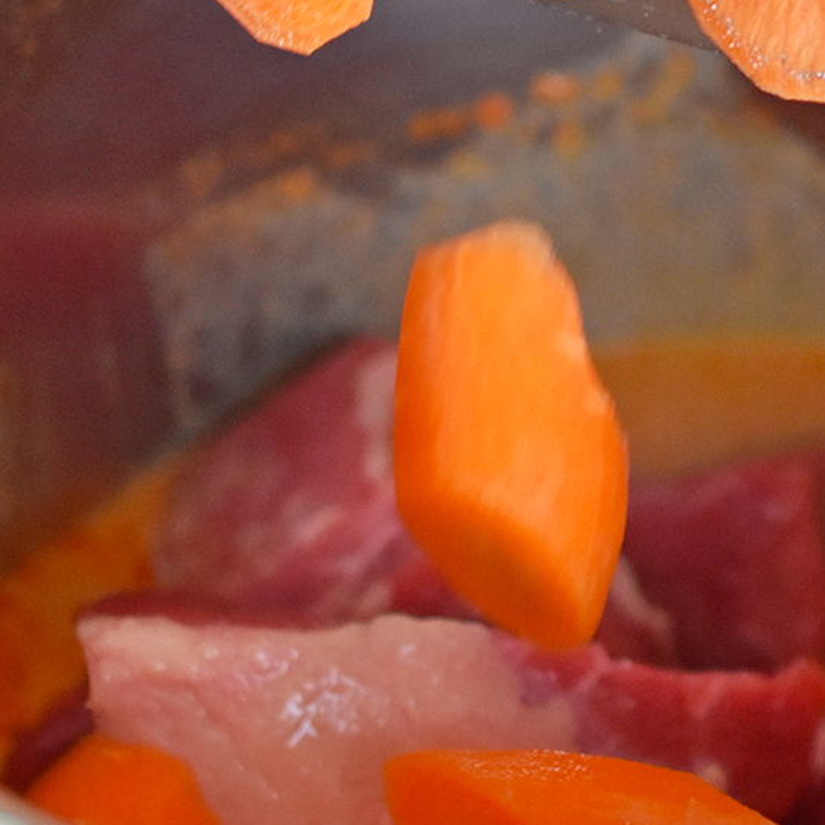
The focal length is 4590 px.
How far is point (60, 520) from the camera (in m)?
0.610
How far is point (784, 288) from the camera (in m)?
0.655
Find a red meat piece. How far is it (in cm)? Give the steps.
Pixel: (410, 693)
Edge pixels: (94, 720), (818, 725)
Span in pixels = sqrt((818 - 94)**2 + (725 - 720)**2) = 724 px
Physical span ~ 8.5 cm
Distance from the camera = focal length * physical span / span in pixels = 4590 * 8.5 / 724 = 53.9 cm
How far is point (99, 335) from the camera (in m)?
0.606
